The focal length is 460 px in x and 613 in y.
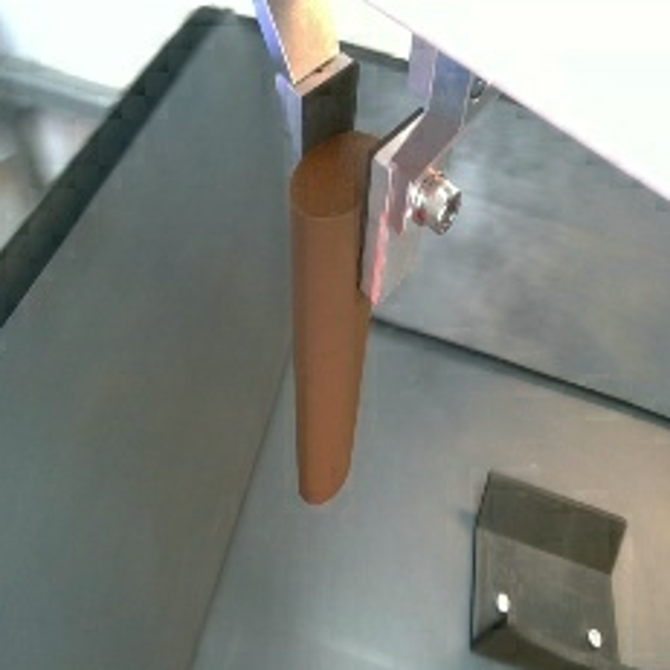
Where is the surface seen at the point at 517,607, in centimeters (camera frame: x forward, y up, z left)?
(37.8, -16.9, -15.1)

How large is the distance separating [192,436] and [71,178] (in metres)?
0.19

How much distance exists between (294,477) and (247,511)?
0.05m

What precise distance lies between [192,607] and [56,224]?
0.25m

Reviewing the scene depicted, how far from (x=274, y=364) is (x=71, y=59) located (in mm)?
521

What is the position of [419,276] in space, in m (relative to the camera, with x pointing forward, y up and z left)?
(0.494, 0.047, -0.091)

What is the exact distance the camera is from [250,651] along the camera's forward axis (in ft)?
1.14

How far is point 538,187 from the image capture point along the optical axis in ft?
1.55

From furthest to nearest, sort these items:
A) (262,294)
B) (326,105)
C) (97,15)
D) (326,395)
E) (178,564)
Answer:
(97,15), (262,294), (178,564), (326,395), (326,105)

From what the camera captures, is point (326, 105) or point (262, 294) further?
point (262, 294)

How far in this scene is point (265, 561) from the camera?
0.38 m

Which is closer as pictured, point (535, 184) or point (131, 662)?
point (131, 662)

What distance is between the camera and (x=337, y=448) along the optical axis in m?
0.21

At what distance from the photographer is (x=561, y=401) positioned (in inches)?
19.11

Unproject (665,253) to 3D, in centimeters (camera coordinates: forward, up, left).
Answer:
(46.5, 6.2, -33.5)

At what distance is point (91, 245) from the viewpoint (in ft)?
1.04

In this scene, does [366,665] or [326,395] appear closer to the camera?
[326,395]

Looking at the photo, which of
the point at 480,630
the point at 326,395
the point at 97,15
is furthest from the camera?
the point at 97,15

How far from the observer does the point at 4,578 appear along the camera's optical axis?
0.25 meters

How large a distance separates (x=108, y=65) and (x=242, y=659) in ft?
2.08

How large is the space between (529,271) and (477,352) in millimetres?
83

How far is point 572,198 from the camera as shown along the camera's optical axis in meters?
0.47

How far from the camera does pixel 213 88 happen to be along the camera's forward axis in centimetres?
43.4
